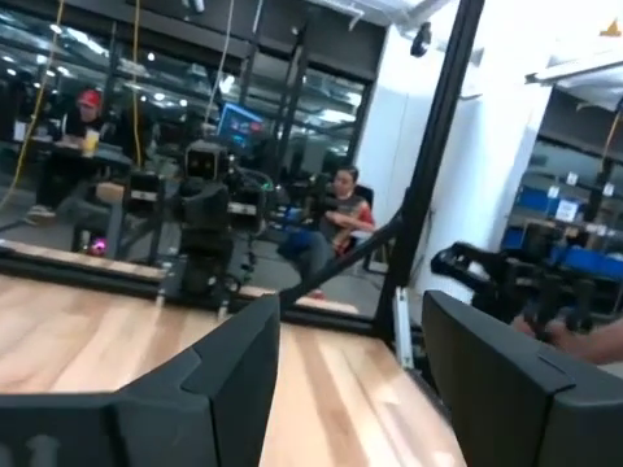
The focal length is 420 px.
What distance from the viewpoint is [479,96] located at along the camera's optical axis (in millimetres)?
4545

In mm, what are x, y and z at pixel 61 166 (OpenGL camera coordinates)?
(-2265, 605, -3781)

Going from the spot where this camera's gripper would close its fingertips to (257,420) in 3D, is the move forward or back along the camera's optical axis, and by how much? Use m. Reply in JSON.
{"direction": "back", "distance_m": 0.028}

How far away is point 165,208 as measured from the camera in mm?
530

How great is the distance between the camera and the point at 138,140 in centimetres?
406.4

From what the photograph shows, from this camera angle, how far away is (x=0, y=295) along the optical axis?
60.2cm

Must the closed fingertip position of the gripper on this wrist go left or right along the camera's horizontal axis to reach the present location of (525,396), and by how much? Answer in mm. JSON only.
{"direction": "right", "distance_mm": 23}

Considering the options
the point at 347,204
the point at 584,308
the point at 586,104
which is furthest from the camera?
the point at 586,104

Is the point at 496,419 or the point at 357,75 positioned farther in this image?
the point at 357,75

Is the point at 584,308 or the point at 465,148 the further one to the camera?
the point at 465,148

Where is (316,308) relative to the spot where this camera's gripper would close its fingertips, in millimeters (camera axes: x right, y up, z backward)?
(-1, -127, -719)

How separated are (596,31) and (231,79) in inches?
133.12

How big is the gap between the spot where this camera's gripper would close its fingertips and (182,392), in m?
0.058

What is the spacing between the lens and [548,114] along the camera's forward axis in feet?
14.916

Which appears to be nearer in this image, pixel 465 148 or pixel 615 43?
pixel 615 43

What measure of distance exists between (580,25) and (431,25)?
51.35 inches

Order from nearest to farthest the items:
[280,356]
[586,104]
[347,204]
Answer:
1. [280,356]
2. [347,204]
3. [586,104]

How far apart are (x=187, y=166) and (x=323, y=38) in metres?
4.236

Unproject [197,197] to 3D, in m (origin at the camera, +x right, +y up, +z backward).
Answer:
(-0.144, 0.045, -0.534)

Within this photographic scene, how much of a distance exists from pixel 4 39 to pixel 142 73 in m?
1.247

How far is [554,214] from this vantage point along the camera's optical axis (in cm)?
435.1

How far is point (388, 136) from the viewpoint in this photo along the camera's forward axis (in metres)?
4.456

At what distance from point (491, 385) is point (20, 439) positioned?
0.223 feet

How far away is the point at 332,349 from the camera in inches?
27.91

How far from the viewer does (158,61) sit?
13.659ft

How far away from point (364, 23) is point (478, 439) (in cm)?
486.4

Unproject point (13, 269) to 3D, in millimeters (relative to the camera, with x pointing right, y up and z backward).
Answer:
(-489, -59, -680)
